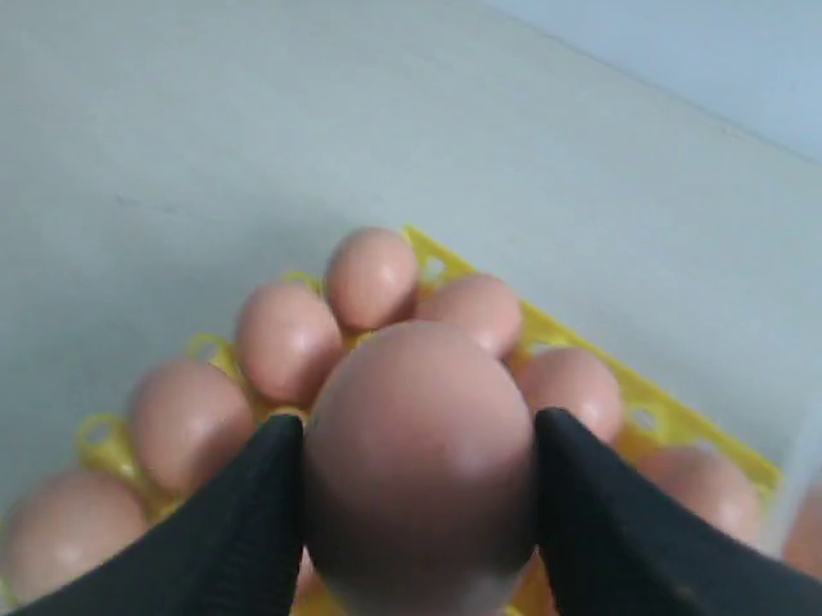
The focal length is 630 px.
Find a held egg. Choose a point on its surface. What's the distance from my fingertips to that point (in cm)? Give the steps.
Where the fingertips would meet: pixel (416, 460), depth ≈ 12.0 cm
Held egg: pixel (416, 384), depth ≈ 10.1 cm
Forward = object depth − fingertip depth = 10.1 − 12.0 = -1.9 cm
Right of the fingertips ≈ 0.0 cm
Down from the fingertips ≈ -1.7 cm
Total distance = √(forward² + right² + down²) = √((-1.9)² + 0.0² + (-1.7)²) = 2.5 cm
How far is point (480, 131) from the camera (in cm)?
43.9
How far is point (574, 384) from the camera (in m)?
0.225
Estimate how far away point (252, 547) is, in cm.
8.5
